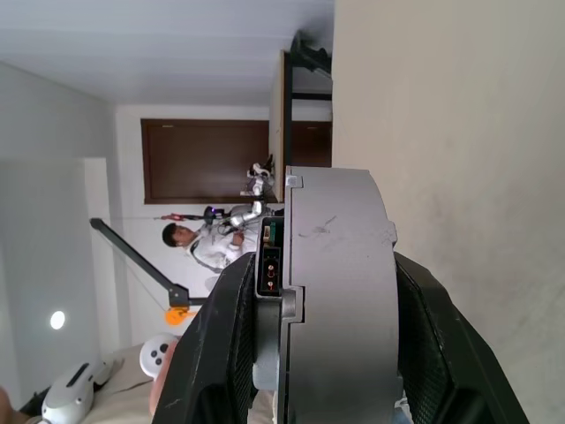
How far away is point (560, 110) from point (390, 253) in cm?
14.5

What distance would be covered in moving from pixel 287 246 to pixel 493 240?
18.0cm

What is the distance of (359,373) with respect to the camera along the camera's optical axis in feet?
0.231

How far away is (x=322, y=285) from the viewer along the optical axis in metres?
0.074

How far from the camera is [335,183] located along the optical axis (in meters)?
0.092

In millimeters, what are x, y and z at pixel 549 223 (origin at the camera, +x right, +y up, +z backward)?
(132, -6, -166)

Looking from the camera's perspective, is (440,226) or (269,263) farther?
(440,226)

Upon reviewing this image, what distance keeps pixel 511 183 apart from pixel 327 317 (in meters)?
0.171

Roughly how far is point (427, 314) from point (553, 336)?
14.8 centimetres

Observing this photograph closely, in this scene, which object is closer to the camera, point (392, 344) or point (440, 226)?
point (392, 344)

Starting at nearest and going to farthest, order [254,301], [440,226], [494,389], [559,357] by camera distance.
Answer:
1. [494,389]
2. [254,301]
3. [559,357]
4. [440,226]

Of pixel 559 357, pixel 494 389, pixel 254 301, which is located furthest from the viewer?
pixel 559 357

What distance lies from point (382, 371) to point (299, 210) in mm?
39

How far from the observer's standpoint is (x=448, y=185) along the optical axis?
250 mm

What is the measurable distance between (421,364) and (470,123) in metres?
0.202

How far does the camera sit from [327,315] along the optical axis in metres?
0.072

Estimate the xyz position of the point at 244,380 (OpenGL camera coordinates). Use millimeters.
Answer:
(-7, -35, -72)

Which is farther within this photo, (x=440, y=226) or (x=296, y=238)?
(x=440, y=226)

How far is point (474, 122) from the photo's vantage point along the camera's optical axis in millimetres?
219

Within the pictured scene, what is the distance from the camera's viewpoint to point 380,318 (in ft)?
0.234

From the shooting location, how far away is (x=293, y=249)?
78 mm

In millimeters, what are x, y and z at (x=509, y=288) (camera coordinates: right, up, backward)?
(131, -43, -193)

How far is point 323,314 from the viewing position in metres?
0.072
